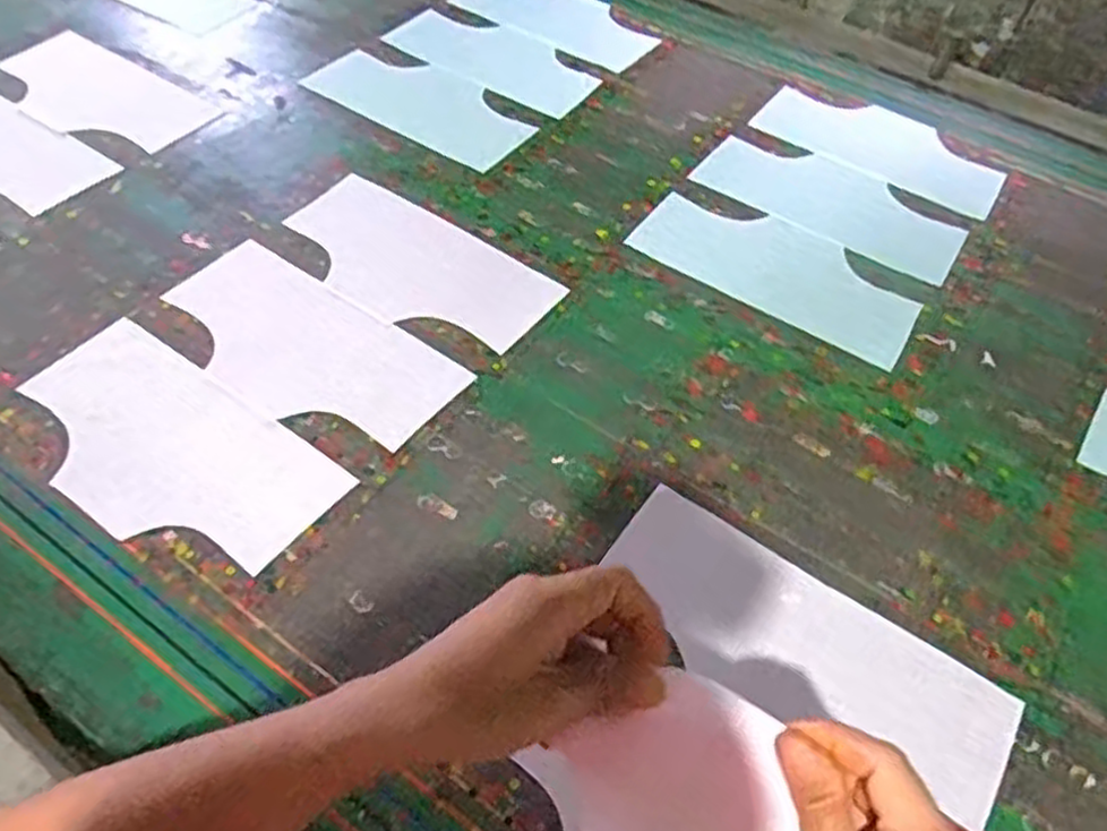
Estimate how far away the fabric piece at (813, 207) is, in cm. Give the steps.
Opposite edges: (712, 152), (956, 259)
Real size ≈ 31.6 cm
Size in the image = sqrt((956 - 712)^2 + (259 - 152)^2) = 266 px
Focal length ≈ 800 px
Distance = focal length * real size / size in the image = 800 * 31.6 / 266 = 95.0 cm
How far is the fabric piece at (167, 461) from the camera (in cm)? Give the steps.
Opposite edges: (39, 372), (289, 546)
Real size ≈ 26.0 cm
Size in the image = sqrt((289 - 39)^2 + (546 - 372)^2) = 305 px
Distance = focal length * real size / size in the image = 800 * 26.0 / 305 = 68.2 cm
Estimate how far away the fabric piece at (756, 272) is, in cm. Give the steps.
Opposite edges: (650, 212), (910, 335)
Real size ≈ 31.6 cm
Size in the image = sqrt((910 - 650)^2 + (335 - 212)^2) = 288 px
Distance = focal length * real size / size in the image = 800 * 31.6 / 288 = 87.8 cm
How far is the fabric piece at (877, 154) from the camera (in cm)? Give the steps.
Opposite edges: (771, 98), (999, 194)
Real size ≈ 31.7 cm
Size in the image = sqrt((999 - 771)^2 + (194 - 98)^2) = 247 px
Distance = focal length * real size / size in the image = 800 * 31.7 / 247 = 102.7 cm
